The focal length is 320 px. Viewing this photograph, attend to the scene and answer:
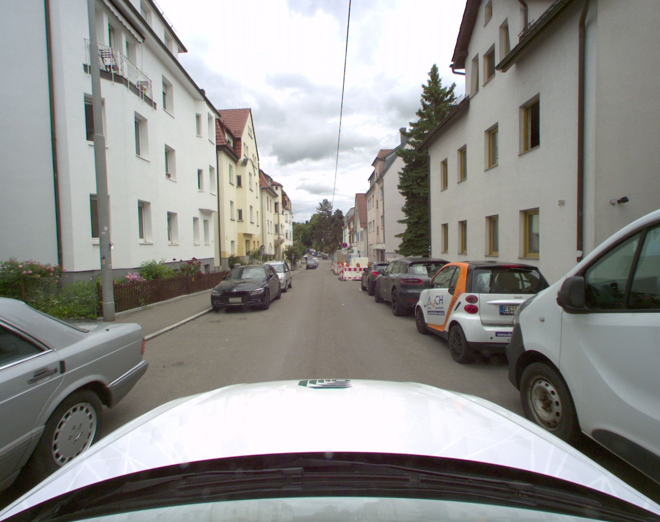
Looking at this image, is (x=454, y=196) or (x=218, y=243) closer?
(x=454, y=196)

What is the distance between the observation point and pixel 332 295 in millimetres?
13710

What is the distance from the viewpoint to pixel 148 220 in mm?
12245

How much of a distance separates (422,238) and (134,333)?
835 inches

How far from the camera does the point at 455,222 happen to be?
45.2 ft

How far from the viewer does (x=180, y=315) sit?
8.90 metres

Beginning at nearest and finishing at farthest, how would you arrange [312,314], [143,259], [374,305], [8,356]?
[8,356]
[312,314]
[374,305]
[143,259]

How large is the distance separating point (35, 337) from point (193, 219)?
17531 mm

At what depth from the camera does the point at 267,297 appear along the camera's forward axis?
10311mm

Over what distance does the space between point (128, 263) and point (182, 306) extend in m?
2.50

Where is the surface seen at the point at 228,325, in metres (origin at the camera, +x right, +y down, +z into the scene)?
(-2.51, 1.56, 7.77)

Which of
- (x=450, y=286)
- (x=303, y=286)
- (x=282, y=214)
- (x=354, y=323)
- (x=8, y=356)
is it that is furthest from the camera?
(x=282, y=214)

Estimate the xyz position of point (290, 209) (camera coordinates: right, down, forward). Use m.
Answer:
(-8.74, -11.20, 69.33)

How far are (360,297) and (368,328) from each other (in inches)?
246

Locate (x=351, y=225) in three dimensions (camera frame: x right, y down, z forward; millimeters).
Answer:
(4430, -7369, 67288)

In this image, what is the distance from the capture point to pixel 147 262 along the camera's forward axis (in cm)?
1189

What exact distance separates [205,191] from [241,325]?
13.7 m

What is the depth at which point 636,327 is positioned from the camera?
200 centimetres

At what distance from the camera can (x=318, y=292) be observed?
49.4 feet

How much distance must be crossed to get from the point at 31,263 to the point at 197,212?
36.2 feet

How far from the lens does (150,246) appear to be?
12143 millimetres

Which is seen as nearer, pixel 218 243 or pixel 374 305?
pixel 374 305
